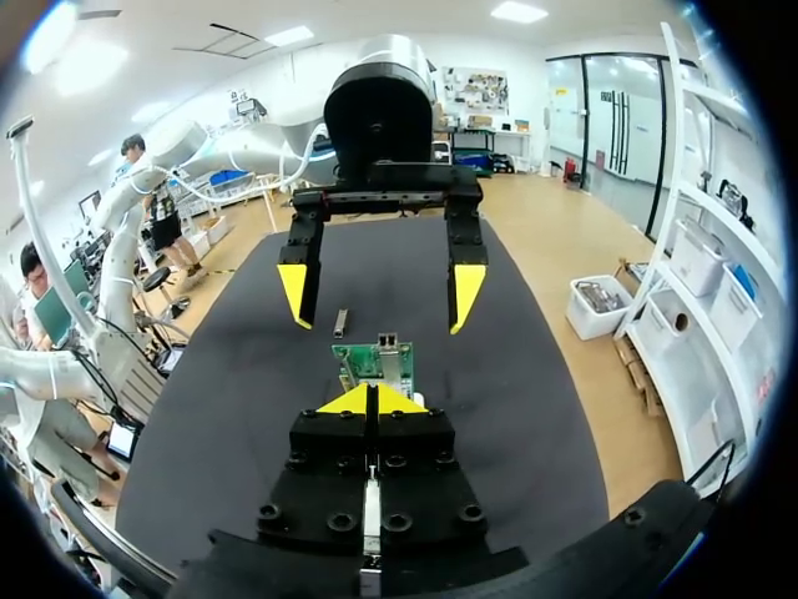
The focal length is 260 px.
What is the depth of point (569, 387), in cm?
27.5
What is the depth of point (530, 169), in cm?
353.8
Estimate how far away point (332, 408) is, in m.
0.089
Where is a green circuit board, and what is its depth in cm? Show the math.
Location: (383, 361)
Edge pixels: (341, 365), (413, 365)
Size in pixels = 413 − 341 = 72 px
Real size ≈ 6.1 cm
Depth = focal length × real size / size in pixels = 260 × 6.1 / 72 = 22.0 cm
